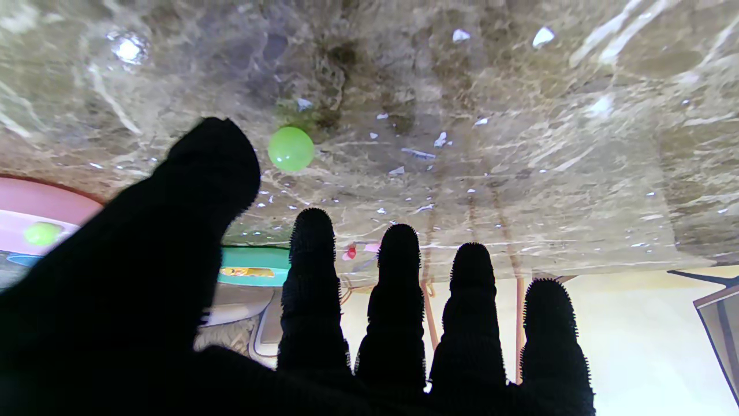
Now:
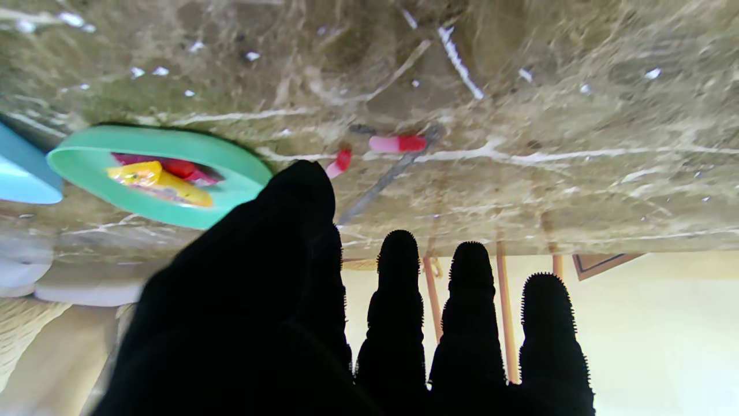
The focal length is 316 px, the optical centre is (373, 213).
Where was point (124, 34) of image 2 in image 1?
[244, 226]
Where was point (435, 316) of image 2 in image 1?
[426, 329]
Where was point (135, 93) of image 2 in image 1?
[240, 238]
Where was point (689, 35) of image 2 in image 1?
[502, 218]
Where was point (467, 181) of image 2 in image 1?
[428, 254]
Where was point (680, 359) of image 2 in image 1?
[598, 353]
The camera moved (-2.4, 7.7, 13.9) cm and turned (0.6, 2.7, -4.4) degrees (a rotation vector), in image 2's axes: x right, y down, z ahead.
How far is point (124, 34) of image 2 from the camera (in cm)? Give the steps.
Match in image 1: (244, 226)
Lens distortion: small
Without the rotation = (244, 226) rotated by (-0.6, -2.7, 4.4) degrees = (225, 219)
Parallax in y = 219 - 34 = 185 px
Pixels from centre = 219 - 213 = 6 px
Depth = (focal length · move down - pixels from centre · move ahead) / parallax = (316 · 7.7 - 6 · 13.9) / 185 = (2433.2 - 83.4) / 185 = 2349.8 / 185 = 12.7 cm
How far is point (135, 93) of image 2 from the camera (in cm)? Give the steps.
Match in image 1: (240, 238)
Lens distortion: small
Without the rotation = (240, 238) rotated by (-0.6, -2.7, 4.4) degrees = (220, 231)
Parallax in y = 231 - 93 = 138 px
Pixels from centre = 231 - 213 = 18 px
Depth = (focal length · move down - pixels from centre · move ahead) / parallax = (316 · 7.7 - 18 · 13.9) / 138 = (2433.2 - 250.2) / 138 = 2183 / 138 = 15.8 cm
